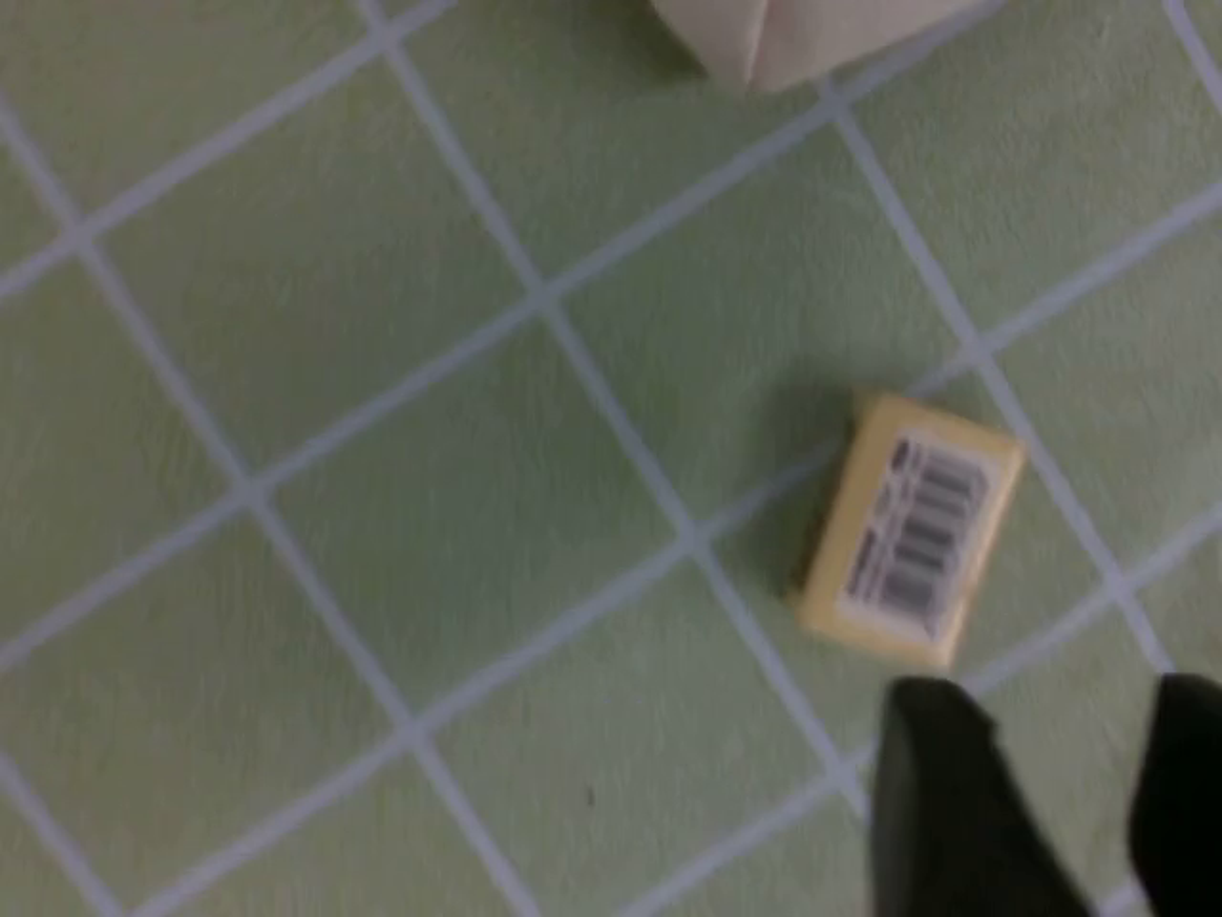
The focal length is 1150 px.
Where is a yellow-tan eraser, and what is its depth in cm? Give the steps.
Position in the image: (930, 476)
Edge pixels: (869, 649), (948, 414)
Apparent span = √((948 − 869)² + (649 − 414)²) = 248 px
Actual span ≈ 3.5 cm
Depth = focal length × actual span / apparent span = 1150 × 3.5 / 248 = 16.2 cm
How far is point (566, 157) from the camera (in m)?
0.176
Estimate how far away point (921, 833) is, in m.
0.082
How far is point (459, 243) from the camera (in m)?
0.176
